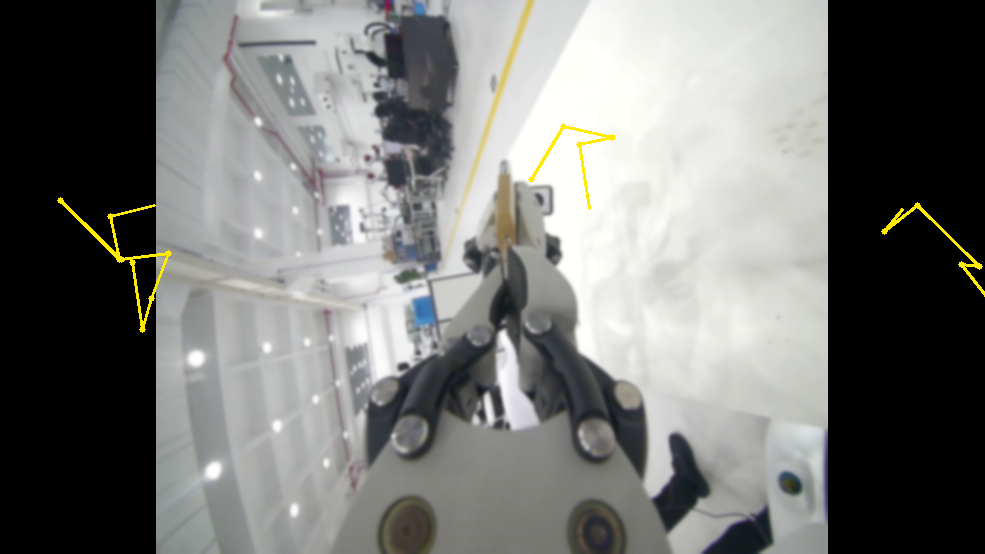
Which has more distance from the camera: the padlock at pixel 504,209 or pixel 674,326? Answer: Of pixel 674,326 and the padlock at pixel 504,209, the more remote from the camera is pixel 674,326.
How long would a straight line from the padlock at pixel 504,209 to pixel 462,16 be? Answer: A straight line from the padlock at pixel 504,209 to pixel 462,16 would be 3.98 m long.
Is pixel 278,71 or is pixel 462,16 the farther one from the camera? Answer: Between pixel 278,71 and pixel 462,16, the one lying at greater depth is pixel 278,71.
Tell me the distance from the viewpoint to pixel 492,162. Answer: From the viewpoint of this photo, pixel 492,162 is 2.67 m away.
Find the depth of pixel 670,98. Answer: Pixel 670,98 appears at a camera distance of 0.28 m.
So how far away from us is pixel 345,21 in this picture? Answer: The camera is separated from pixel 345,21 by 3.58 m.
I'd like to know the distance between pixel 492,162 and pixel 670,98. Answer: The Euclidean distance from pixel 492,162 to pixel 670,98 measures 2.56 m.
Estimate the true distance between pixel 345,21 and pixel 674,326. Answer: The distance from pixel 345,21 to pixel 674,326 is 5.74 m.
